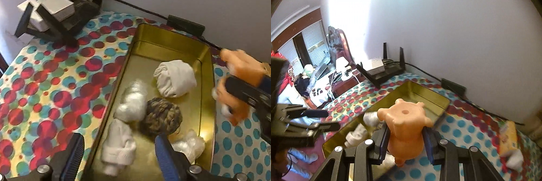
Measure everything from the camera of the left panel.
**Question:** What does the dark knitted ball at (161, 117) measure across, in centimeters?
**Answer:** 4.9 cm

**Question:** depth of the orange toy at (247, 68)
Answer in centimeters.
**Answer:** 11.9 cm

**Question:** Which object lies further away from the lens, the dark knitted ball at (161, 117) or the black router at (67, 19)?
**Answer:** the black router

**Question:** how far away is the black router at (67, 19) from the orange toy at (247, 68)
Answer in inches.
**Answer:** 13.2 in

